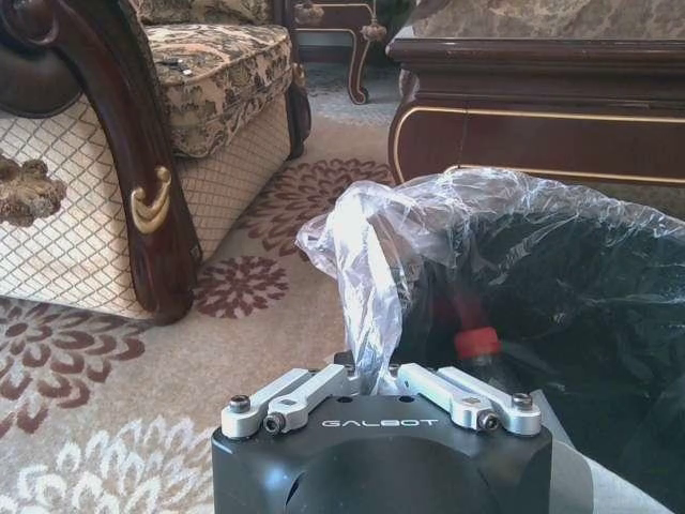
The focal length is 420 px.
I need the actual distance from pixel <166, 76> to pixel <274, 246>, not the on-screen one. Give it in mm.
The distance separating pixel <166, 76> and pixel <274, 246> is roughly 468 mm.

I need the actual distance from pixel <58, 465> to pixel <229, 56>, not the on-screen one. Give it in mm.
The distance separating pixel <58, 465> and pixel <229, 56> is roughly 801 mm.

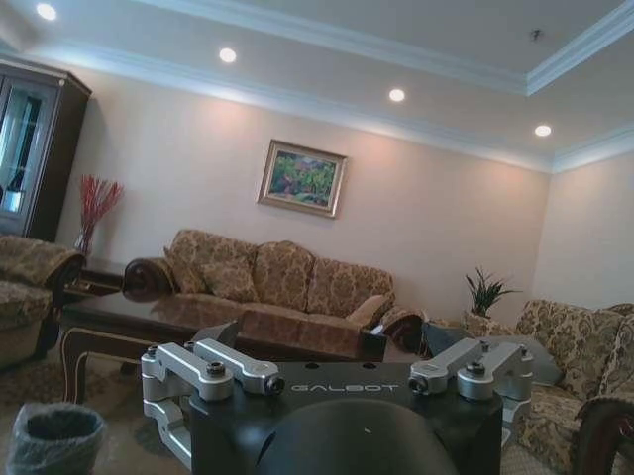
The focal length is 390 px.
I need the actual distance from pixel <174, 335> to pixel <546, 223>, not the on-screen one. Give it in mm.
The distance separating pixel <174, 335> and pixel <546, 223> is roughly 3939 mm.

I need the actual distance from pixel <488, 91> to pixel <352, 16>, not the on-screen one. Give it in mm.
The distance separating pixel <488, 91> and pixel <352, 16> is roughly 1281 mm.

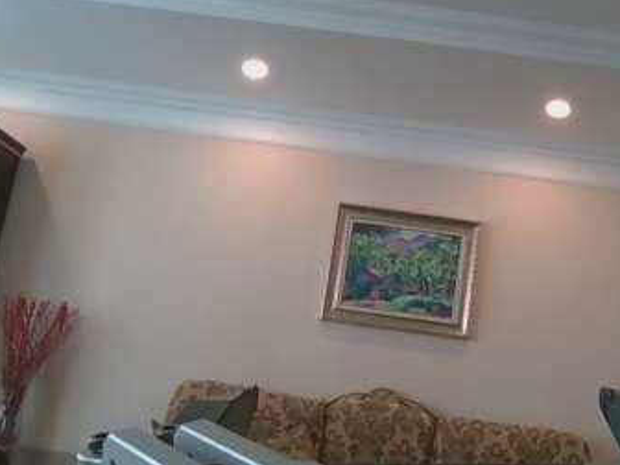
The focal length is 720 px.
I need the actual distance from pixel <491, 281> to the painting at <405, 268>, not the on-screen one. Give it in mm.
The distance separating pixel <491, 281> and the painting at <405, 268> is roughly 481 mm.

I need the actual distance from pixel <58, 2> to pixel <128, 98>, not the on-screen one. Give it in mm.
The distance separating pixel <58, 2> and pixel <128, 98> is roughly 902 mm.

